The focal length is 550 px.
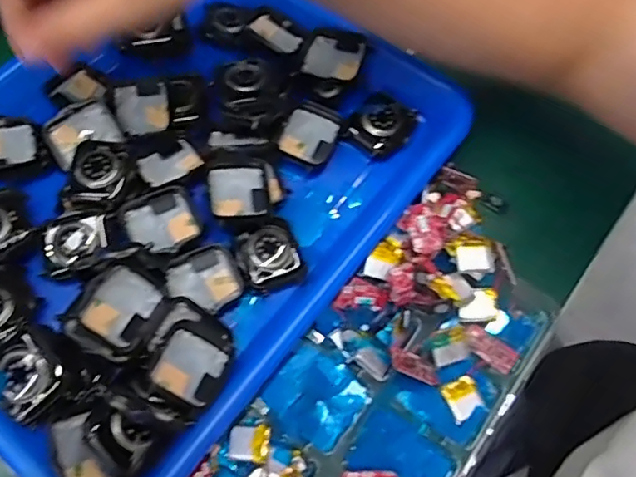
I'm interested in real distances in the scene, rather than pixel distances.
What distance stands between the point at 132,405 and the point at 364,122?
0.720 feet

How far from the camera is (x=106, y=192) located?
0.296m

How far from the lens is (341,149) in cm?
35.7

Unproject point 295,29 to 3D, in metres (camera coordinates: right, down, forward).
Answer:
(-0.017, -0.146, 0.385)

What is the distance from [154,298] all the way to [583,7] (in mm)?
265

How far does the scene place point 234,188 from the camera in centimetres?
32.0

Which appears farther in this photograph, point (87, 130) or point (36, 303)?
point (87, 130)

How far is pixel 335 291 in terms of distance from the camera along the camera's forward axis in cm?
31.6

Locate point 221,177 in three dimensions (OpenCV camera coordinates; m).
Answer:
(-0.058, -0.037, 0.321)

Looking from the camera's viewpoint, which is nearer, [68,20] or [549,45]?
[68,20]

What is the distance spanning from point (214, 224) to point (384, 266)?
10.1 centimetres

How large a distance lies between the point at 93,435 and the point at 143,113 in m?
0.195

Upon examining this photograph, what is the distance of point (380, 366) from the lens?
0.306m

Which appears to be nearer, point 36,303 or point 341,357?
point 36,303

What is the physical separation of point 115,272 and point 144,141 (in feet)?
0.319

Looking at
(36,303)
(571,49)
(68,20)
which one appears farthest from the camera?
(571,49)

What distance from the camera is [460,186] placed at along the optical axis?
1.201 ft

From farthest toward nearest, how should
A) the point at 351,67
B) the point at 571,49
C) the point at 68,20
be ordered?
the point at 351,67
the point at 571,49
the point at 68,20

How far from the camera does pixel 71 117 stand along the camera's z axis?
319mm

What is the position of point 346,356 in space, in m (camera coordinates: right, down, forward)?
(0.014, 0.066, 0.311)

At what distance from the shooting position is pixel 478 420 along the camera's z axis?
311 millimetres

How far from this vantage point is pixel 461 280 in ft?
1.082

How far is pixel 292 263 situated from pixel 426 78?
0.152 m
